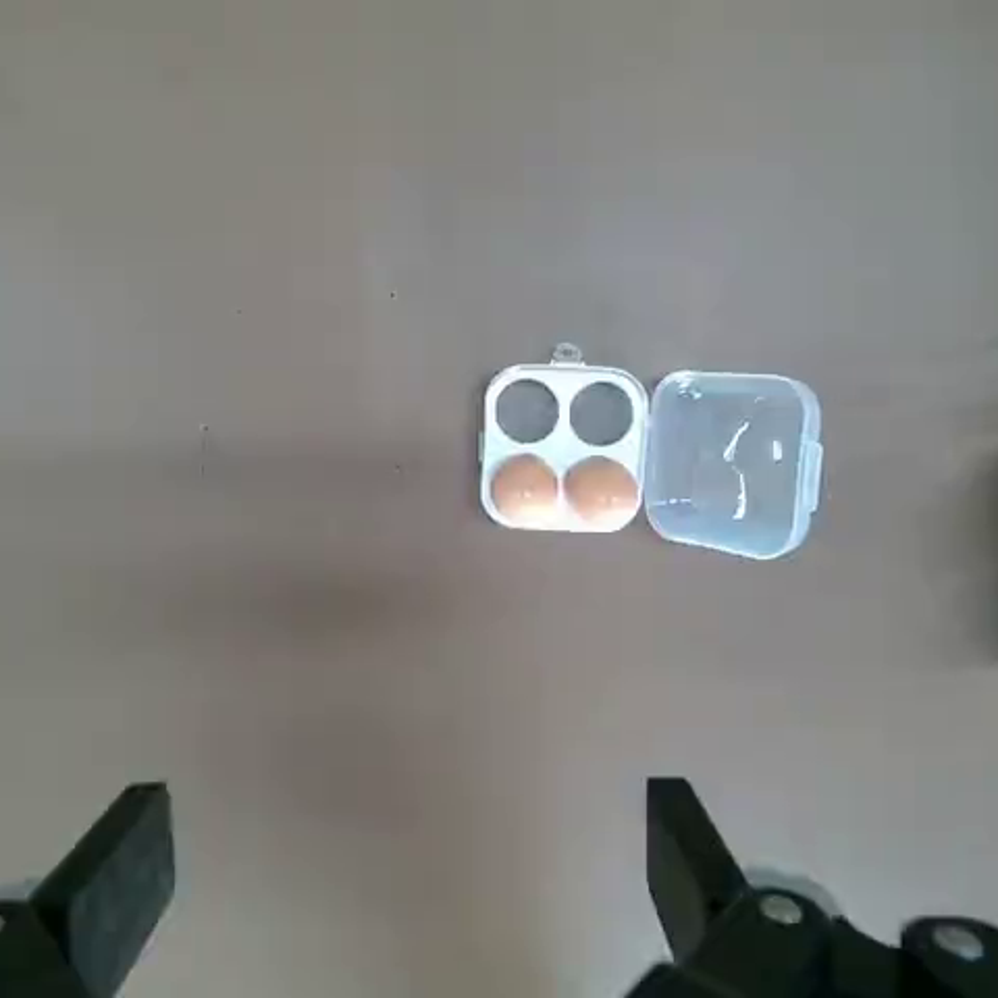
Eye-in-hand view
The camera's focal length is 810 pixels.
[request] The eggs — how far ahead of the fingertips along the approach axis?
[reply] 355 mm
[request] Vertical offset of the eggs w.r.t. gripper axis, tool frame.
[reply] Up by 22 mm
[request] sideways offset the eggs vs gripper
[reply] Right by 96 mm
